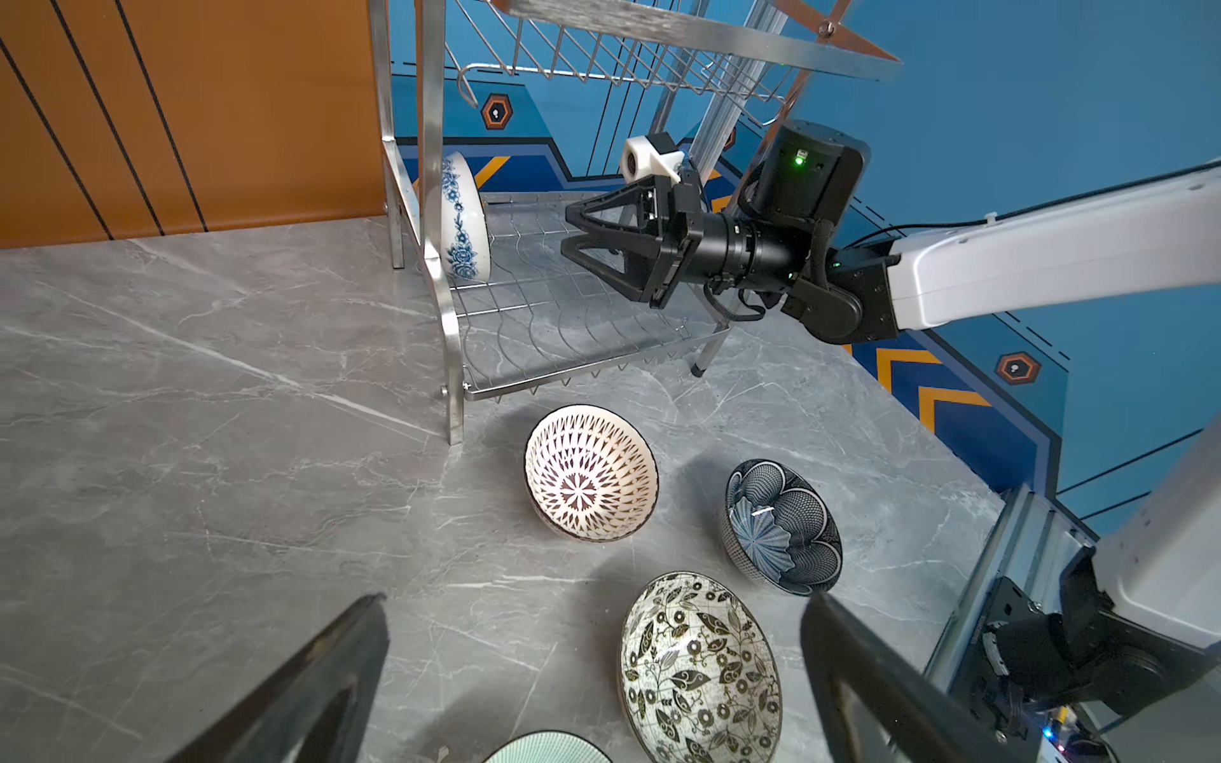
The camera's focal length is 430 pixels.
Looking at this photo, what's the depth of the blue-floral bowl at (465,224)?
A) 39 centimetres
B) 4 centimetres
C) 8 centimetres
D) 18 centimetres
A
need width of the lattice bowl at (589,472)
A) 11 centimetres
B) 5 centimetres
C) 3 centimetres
A
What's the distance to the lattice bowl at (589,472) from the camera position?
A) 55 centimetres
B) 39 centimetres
B
